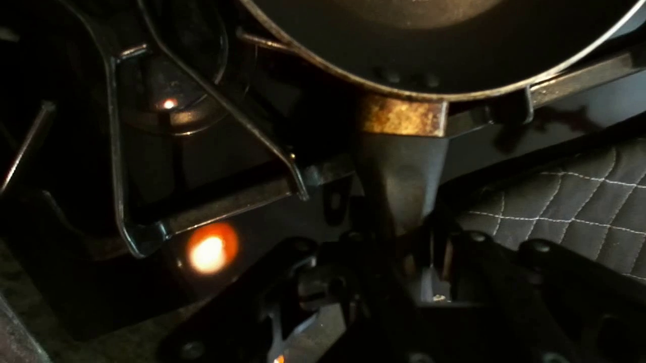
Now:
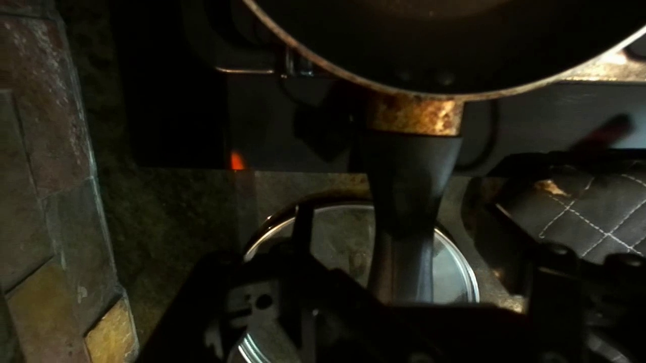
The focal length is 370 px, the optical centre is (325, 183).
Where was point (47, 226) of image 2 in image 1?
out of view
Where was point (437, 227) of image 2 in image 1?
hidden
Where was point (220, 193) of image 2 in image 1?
[158, 335]
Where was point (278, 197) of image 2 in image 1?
hidden
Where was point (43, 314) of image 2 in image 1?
out of view
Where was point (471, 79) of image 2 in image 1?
moved
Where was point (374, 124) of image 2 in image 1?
moved
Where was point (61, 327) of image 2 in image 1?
out of view
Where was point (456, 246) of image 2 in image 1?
hidden
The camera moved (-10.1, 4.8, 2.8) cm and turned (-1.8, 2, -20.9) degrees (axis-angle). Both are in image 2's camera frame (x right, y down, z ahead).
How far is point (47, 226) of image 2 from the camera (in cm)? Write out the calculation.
Same point in image 1: out of view, so can't triangulate
Estimated depth ≈ 21.9 cm
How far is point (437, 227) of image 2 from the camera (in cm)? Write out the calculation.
Same point in image 1: hidden, so can't triangulate
Estimated depth ≈ 26.9 cm
